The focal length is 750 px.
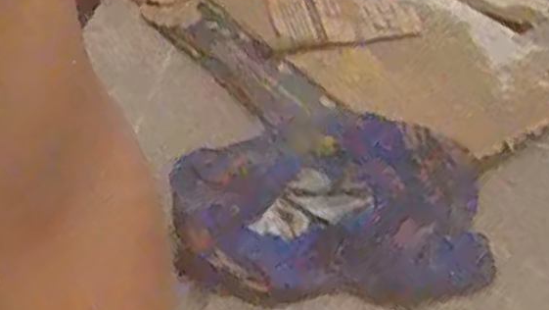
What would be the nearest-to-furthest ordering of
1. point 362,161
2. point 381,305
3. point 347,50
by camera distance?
point 381,305, point 362,161, point 347,50

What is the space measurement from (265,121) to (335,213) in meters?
0.15

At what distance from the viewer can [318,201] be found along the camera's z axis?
642mm

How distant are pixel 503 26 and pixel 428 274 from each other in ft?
1.42

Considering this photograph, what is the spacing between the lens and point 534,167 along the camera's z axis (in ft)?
2.81

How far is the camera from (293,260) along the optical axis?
62.0 centimetres

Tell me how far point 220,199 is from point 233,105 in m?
0.17

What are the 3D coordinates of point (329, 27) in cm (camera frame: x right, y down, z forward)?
(6.5, -15.0, 89.3)

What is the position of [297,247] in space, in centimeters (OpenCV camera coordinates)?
(1.9, 7.7, 62.6)

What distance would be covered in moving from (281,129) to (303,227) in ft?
0.41

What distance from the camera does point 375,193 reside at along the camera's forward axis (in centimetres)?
64.3

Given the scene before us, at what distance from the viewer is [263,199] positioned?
0.65 meters

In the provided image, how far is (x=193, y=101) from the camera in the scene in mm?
820

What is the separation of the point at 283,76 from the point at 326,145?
0.542ft

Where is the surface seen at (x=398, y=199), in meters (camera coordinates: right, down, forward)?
(0.108, 0.039, 0.652)

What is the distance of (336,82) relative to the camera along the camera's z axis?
32.44 inches

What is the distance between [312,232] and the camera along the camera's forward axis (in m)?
0.63

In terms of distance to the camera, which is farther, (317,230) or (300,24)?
(300,24)

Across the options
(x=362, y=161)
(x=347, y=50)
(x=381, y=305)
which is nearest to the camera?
(x=381, y=305)

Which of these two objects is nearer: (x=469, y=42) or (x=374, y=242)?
(x=374, y=242)

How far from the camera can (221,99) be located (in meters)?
0.81

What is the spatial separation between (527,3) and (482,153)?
36.3 cm

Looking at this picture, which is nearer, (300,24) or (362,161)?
(362,161)
